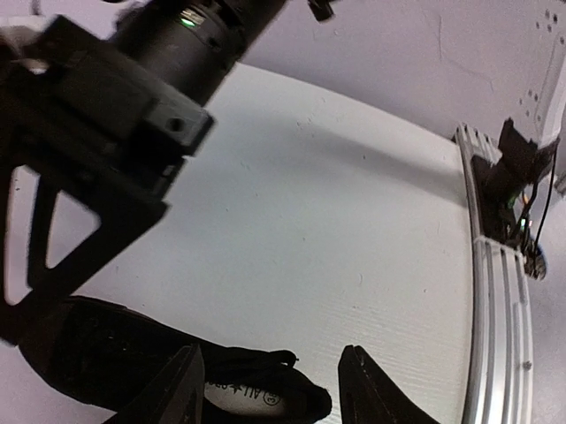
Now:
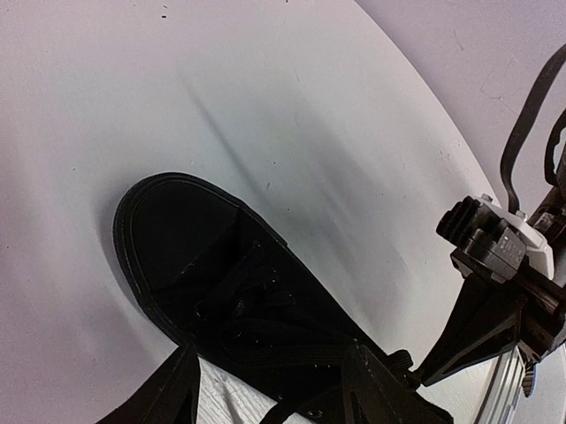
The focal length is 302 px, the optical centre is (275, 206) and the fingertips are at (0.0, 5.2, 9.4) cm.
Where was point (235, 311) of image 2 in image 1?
[83, 366]
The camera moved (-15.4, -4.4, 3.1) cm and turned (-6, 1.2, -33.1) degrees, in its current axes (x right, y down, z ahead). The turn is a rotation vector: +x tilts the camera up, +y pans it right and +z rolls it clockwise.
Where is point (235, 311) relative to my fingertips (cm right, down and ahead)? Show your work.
In image 1: (83, 366)
Lens distortion: too large to triangulate
Depth ≈ 13.6 cm
Right of the camera ≈ -1.9 cm
Down from the camera ≈ 5.0 cm
Offset = (right, down, depth) − fingertips = (-1.9, 5.0, 13.6) − (0.0, 5.2, 9.4) = (-1.9, -0.2, 4.2) cm
Is that point where the fingertips would close? no
